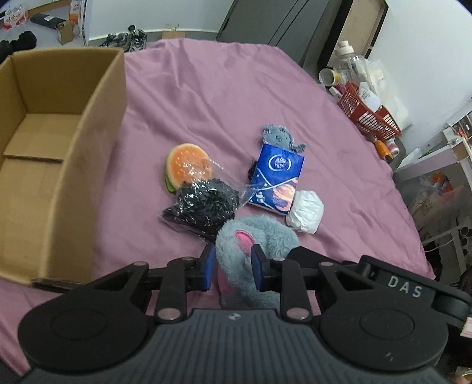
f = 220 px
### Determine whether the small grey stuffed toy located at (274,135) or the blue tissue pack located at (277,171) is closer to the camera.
The blue tissue pack is nearer the lens.

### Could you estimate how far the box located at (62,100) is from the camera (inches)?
7 inches.

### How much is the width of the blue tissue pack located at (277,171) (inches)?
2 inches or so.

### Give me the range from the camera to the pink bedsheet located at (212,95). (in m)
That's 0.31 meters.

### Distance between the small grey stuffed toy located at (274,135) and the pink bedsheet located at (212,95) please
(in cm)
Around 11 centimeters.

